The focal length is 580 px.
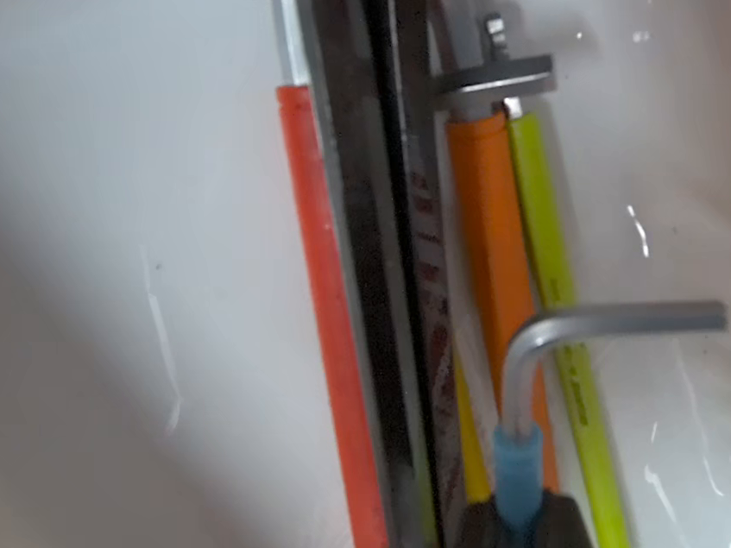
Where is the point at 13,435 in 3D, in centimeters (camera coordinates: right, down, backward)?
(-5.8, 2.5, -12.2)

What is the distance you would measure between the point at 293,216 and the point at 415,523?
58 millimetres

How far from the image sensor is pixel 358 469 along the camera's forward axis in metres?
0.125

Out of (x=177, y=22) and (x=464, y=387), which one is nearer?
(x=177, y=22)

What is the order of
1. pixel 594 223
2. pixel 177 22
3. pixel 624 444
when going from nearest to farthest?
pixel 177 22, pixel 594 223, pixel 624 444

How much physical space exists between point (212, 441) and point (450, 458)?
0.048m

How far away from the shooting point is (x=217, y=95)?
10.7 centimetres

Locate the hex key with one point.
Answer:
(621,320)

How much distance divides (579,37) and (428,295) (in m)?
0.059

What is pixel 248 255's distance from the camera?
11.8cm

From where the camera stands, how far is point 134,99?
0.106 metres

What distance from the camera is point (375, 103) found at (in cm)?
8.5

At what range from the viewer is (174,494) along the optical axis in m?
0.132

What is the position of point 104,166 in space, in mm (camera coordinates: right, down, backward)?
(-41, -17, -109)

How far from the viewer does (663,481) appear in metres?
0.151

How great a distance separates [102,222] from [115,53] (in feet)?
0.087

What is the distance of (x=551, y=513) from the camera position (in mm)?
88

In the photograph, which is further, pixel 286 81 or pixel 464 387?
pixel 464 387
